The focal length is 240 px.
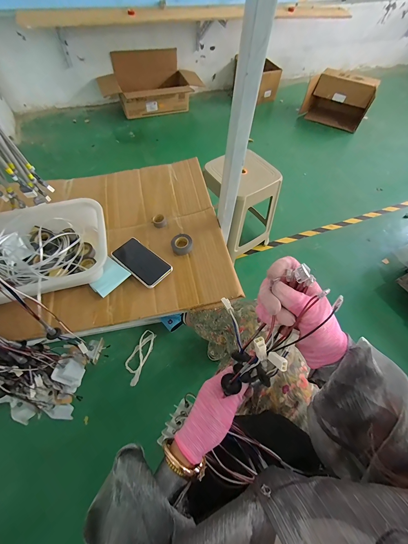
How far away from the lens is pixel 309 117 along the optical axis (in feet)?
6.570

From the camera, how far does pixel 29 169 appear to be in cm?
52.7

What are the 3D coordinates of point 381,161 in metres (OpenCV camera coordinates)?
(1.361, -0.850, 1.822)

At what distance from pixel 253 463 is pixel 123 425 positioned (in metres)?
0.573

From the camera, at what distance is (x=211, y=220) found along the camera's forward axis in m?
0.651

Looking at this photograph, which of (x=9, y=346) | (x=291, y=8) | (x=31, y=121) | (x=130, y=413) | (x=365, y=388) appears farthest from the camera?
(x=31, y=121)

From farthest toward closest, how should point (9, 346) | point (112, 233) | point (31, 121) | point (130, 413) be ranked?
point (31, 121)
point (130, 413)
point (112, 233)
point (9, 346)

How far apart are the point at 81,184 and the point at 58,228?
0.212 m

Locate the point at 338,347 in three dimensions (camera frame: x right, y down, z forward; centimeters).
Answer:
(16.3, 9.1, 28.8)

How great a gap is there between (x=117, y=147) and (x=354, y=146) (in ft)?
6.057

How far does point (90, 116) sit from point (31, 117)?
44.6 cm

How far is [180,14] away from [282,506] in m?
2.273

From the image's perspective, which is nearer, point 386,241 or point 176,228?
point 176,228

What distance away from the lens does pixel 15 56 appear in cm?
161.3

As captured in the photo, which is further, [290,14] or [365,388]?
[290,14]

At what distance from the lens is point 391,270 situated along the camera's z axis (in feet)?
4.329

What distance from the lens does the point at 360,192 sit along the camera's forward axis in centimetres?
177.0

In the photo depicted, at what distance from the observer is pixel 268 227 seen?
1305 millimetres

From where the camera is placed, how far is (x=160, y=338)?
1.108 meters

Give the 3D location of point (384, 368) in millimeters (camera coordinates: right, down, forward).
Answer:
(252, 135, 332)

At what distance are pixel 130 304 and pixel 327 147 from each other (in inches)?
80.56

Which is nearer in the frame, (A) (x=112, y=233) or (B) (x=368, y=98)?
(A) (x=112, y=233)

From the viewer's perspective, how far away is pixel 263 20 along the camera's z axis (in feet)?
0.989
